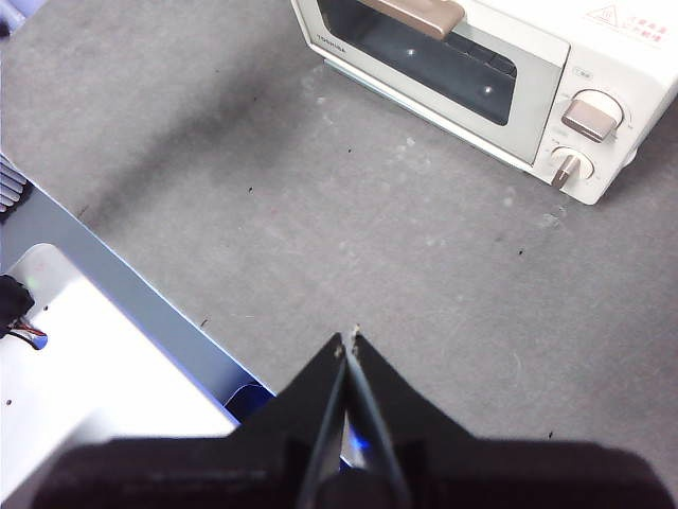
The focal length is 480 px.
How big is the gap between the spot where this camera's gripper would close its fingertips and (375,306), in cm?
34.4

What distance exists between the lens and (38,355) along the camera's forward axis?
1.691 ft

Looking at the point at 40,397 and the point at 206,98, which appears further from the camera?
the point at 206,98

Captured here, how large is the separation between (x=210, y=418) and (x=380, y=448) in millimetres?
427

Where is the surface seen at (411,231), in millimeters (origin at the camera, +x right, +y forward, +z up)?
(67, 496, 22)

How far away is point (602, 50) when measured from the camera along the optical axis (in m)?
0.294

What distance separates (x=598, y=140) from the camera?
0.331 m

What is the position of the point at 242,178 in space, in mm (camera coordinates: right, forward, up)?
(-123, 556, 87)

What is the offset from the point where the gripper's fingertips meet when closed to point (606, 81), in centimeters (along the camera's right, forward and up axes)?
(16.7, 17.5, 13.7)

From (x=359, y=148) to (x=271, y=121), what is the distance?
118 mm

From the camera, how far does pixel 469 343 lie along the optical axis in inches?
17.60

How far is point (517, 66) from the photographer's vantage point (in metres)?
0.356

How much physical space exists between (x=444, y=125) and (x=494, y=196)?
0.091 meters

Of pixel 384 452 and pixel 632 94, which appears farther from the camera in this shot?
pixel 632 94

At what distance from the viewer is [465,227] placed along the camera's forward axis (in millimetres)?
486

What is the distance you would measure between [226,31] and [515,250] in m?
0.471

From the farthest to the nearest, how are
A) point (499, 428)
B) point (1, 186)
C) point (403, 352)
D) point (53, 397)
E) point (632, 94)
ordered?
1. point (1, 186)
2. point (53, 397)
3. point (403, 352)
4. point (499, 428)
5. point (632, 94)

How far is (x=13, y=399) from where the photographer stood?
1.650ft

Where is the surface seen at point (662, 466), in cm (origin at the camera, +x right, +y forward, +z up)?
(25.6, 38.7, -17.3)

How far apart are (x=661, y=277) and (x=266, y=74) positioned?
488 millimetres

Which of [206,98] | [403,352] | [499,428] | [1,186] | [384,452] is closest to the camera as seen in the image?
[384,452]

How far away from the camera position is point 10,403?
1.654 feet

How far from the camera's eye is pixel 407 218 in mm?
501

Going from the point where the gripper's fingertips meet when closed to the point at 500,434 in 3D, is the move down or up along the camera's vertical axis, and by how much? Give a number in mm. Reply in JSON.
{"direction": "down", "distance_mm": 131}

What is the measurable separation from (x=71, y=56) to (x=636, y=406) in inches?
31.53

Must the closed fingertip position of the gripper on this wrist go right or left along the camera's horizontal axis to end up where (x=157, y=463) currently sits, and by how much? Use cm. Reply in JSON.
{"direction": "left", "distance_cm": 2.1}

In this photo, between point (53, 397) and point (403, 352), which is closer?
point (403, 352)
